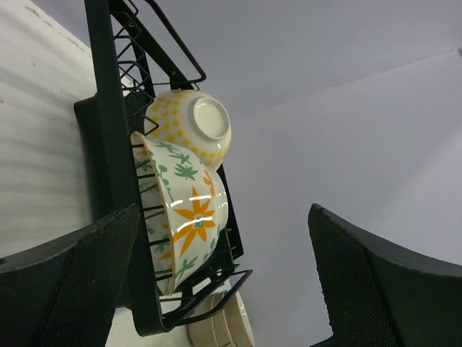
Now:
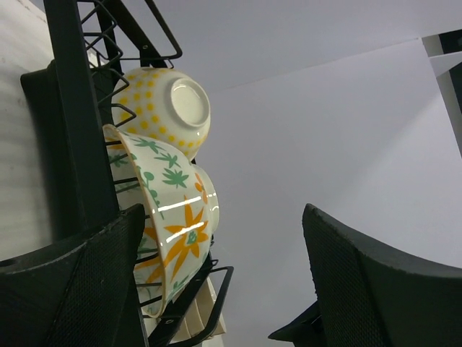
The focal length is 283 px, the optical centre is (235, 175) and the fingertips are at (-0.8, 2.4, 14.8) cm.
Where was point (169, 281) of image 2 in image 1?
[178, 257]
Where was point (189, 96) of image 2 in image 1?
[210, 112]
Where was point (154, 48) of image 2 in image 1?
[181, 74]
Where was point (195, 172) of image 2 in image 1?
[204, 169]
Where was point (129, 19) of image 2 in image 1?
[159, 50]
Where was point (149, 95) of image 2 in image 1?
[175, 113]
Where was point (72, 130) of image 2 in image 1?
[106, 137]
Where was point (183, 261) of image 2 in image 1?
[191, 241]
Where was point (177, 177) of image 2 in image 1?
[187, 171]
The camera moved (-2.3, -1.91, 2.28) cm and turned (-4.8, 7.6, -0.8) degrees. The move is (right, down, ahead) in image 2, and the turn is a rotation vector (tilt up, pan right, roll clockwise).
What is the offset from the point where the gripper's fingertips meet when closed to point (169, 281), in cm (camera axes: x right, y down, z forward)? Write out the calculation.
Same point in image 1: (178, 257)
Lens distortion: small
Without the rotation = (178, 257) rotated by (4.8, -7.6, 0.8) degrees = (138, 233)
Shift in y = 233 - 281 = -48 px
Pixels from centre = 233 - 175 = 58 px
Depth = (focal length * move down - pixels from centre * move ahead) / shift = (283 * (-1.91) - 58 * 2.28) / (-48) = (-540.53 - 132.24) / (-48) = -672.77 / (-48) = 14.0 cm
Right of the camera = (x - centre x) * depth / focal length = (169 - 235) * 14.0 / 283 = -3.3 cm
Down from the camera = (y - centre y) * depth / focal length = (281 - 175) * 14.0 / 283 = 5.2 cm
Offset = (right, down, depth) - fingertips = (-3.3, 5.2, 14.0) - (-0.8, 2.4, 14.8) = (-2.5, 2.8, -0.8) cm
Between the fingers? maybe
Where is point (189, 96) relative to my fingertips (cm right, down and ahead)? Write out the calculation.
Same point in image 1: (210, 112)
Lens distortion: small
Without the rotation = (210, 112) rotated by (4.8, -7.6, 0.8) degrees = (172, 84)
Shift in x = 172 - 189 = -17 px
Pixels from centre = 172 - 235 = -63 px
Depth = (focal length * move right - pixels from centre * move ahead) / shift = (283 * (-2.3) - (-63) * 2.28) / (-17) = (-650.9 - (-143.64)) / (-17) = -507.26 / (-17) = 29.8 cm
Right of the camera = (x - centre x) * depth / focal length = (189 - 235) * 29.8 / 283 = -4.8 cm
Down from the camera = (y - centre y) * depth / focal length = (96 - 175) * 29.8 / 283 = -8.3 cm
Offset = (right, down, depth) - fingertips = (-4.8, -8.3, 29.8) - (-0.8, 2.4, 14.8) = (-4.0, -10.7, 15.0) cm
Between the fingers? no
